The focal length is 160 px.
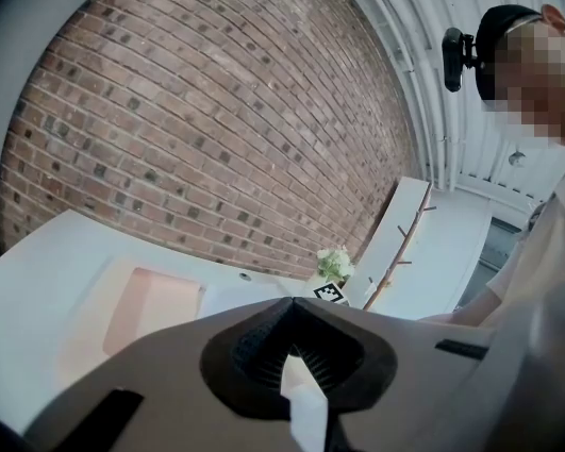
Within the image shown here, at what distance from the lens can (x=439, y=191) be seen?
1.756 m

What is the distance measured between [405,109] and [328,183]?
48.45 inches

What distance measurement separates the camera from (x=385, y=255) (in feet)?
3.757

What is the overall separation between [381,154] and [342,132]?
505 millimetres

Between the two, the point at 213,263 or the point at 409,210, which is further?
the point at 409,210

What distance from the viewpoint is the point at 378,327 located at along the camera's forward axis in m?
0.061

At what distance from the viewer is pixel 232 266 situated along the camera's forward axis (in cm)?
72.2

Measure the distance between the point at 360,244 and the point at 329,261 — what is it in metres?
0.900

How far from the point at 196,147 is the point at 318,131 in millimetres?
539

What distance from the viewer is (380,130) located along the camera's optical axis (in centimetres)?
91.9

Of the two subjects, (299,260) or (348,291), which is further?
(348,291)

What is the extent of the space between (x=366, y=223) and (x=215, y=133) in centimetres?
124.3

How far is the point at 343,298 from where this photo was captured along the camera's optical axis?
0.305 metres

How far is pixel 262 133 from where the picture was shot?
1.841 feet

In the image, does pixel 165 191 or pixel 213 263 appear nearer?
pixel 165 191

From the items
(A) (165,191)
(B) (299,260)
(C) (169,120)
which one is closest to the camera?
(C) (169,120)

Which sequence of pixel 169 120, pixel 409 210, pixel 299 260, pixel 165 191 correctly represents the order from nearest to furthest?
pixel 169 120
pixel 165 191
pixel 299 260
pixel 409 210

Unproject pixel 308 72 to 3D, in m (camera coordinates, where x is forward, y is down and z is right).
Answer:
(0.530, -0.671, 0.101)

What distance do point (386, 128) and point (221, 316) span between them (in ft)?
4.695

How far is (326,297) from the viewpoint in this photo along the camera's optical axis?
1.023 feet

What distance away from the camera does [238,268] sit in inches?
28.08

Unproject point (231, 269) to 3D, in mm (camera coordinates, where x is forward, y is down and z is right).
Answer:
(664, 186, -218)

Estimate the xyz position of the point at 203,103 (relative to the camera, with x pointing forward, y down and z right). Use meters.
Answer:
(0.421, -0.396, -0.264)
